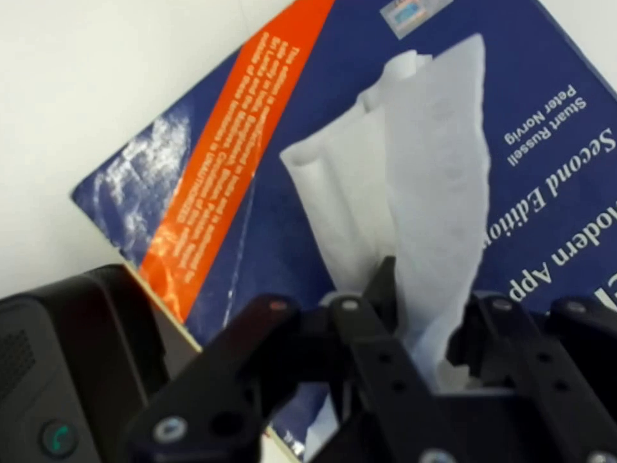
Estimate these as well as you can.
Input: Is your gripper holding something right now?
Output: Yes, it is.
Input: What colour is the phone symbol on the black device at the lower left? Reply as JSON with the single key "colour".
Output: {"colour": "green"}
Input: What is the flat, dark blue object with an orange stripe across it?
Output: It is a book.
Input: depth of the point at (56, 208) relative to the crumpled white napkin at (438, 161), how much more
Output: 9.2 centimeters.
